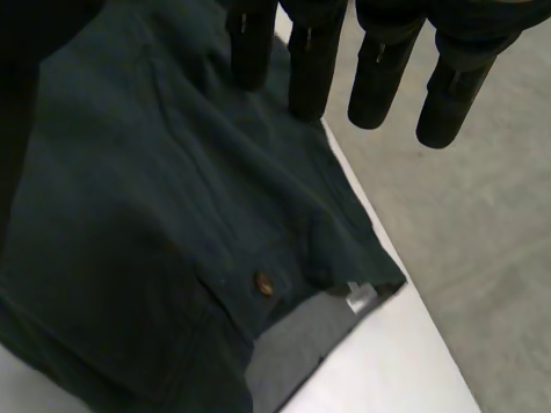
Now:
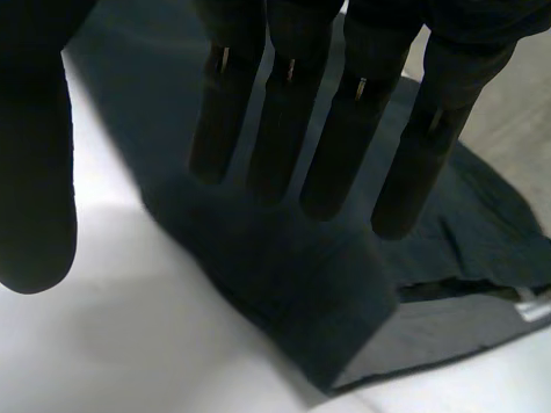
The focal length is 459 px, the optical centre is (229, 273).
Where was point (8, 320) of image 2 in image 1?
out of view
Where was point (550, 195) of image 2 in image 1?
[493, 365]
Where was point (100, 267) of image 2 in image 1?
out of view
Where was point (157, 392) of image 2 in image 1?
out of view
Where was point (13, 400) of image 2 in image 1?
out of view
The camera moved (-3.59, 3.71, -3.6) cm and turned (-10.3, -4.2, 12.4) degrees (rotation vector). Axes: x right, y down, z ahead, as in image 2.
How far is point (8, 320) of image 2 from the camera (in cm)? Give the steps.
Match in image 1: out of view, so can't triangulate
Estimated depth ~ 16.9 cm
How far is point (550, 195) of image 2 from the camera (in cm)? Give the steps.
Match in image 1: (493, 365)
Lens distortion: small
Corrected for the turn = (493, 365) rotated by (10.3, 4.2, -12.4) degrees = (542, 220)
Parallax in y = 220 - 195 = 25 px
Pixels from centre = 220 - 273 = -53 px
Depth = (focal length * move down - pixels from centre * move ahead) / parallax = (459 * 3.71 - (-53) * (-3.6)) / 25 = (1702.89 - 190.8) / 25 = 1512.09 / 25 = 60.5 cm
